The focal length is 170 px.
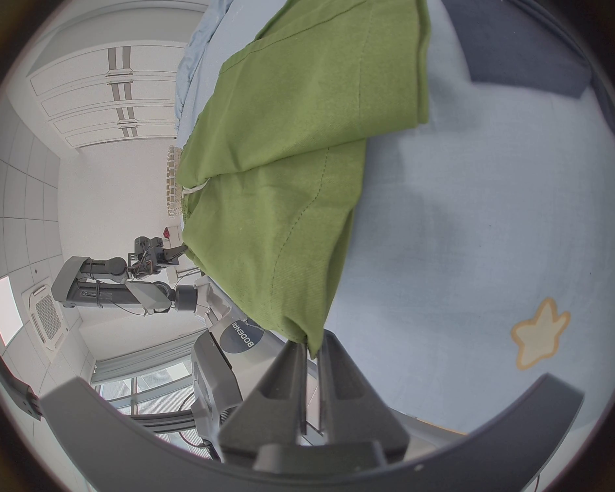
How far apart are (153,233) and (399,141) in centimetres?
368.3

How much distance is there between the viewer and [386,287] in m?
0.090

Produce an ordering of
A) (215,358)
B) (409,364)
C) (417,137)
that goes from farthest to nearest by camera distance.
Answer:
1. (215,358)
2. (409,364)
3. (417,137)

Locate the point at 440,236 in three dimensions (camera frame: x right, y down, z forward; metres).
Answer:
(0.061, -0.004, 0.065)

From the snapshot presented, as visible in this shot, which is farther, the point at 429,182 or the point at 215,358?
the point at 215,358

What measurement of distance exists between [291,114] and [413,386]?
194 mm

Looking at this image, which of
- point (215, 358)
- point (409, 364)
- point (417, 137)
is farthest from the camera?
point (215, 358)

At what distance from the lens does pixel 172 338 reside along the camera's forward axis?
2.464 m

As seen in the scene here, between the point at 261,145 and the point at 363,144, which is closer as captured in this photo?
the point at 363,144

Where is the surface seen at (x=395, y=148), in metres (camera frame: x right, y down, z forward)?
(0.044, -0.049, 0.071)

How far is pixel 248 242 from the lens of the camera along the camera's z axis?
0.415 feet

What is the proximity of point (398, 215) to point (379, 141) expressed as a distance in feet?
0.131

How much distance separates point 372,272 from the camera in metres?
0.095

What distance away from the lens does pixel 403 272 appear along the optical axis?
0.081m

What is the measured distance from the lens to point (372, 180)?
84mm

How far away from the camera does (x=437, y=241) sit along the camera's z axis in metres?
0.066

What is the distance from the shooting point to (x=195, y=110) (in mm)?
396

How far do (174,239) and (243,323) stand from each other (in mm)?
3327

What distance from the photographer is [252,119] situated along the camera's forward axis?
104 mm

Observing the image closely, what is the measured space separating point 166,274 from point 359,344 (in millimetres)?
3627

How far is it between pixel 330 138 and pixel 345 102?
20 millimetres

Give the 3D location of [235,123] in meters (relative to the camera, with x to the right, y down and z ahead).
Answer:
(-0.058, -0.099, 0.111)

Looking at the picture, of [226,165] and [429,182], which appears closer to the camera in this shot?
[429,182]
